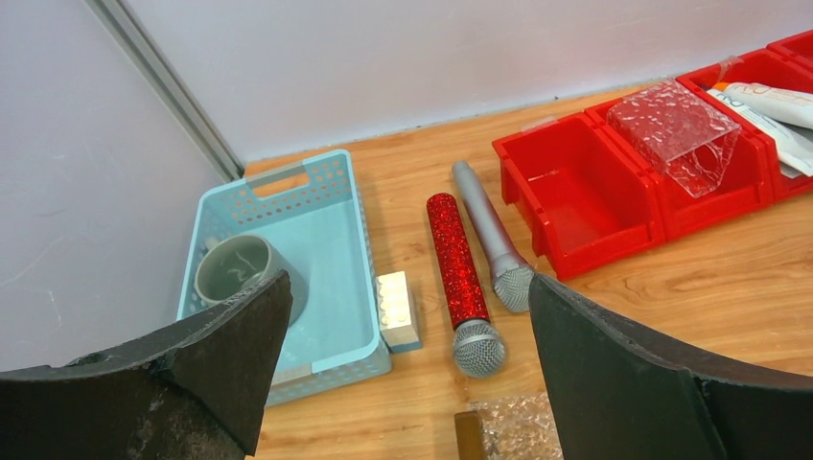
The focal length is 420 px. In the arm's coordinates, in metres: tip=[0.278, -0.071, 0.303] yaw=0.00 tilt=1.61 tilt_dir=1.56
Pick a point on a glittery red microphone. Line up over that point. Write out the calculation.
Glittery red microphone: at (478, 349)
Where the gripper would land: (471, 442)
Offset right in the image ≈ 0.011 m
Offset up in the image ≈ 0.085 m
Image right, in the arm's axes = (cos(yaw), sin(yaw)) = (cos(0.00), sin(0.00)) = (1.000, 0.000)
Image up, in the arm's axes = (-sin(yaw), cos(yaw)) = (0.000, 1.000)
Move = offset right * image right + offset up * image up = 0.011 * (1.000, 0.000) + 0.085 * (0.000, 1.000) = (0.011, 0.085) m
New position = tip + move = (0.278, -0.071) + (0.011, 0.085) = (0.289, 0.014) m
Distance to move = sqrt(0.011^2 + 0.085^2) = 0.086 m
Lined up before the move (within 0.02 m)? 0.086 >= 0.02, so no
